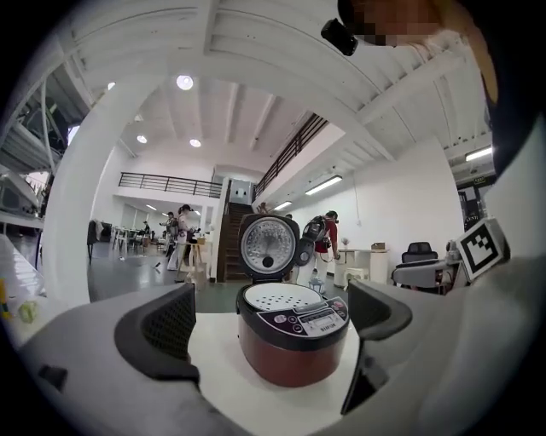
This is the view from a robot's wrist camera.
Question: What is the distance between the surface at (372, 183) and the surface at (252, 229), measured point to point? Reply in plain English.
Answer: Measured point to point, the surface at (372, 183) and the surface at (252, 229) are 291 centimeters apart.

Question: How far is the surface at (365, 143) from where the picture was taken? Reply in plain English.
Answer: The photo places the surface at (365, 143) at a depth of 186 centimeters.

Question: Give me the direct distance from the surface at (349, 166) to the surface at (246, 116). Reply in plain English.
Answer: Taking depth into account, the surface at (349, 166) and the surface at (246, 116) are 515 centimeters apart.

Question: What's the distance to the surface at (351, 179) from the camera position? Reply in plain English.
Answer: The range from the camera to the surface at (351, 179) is 278 centimeters.

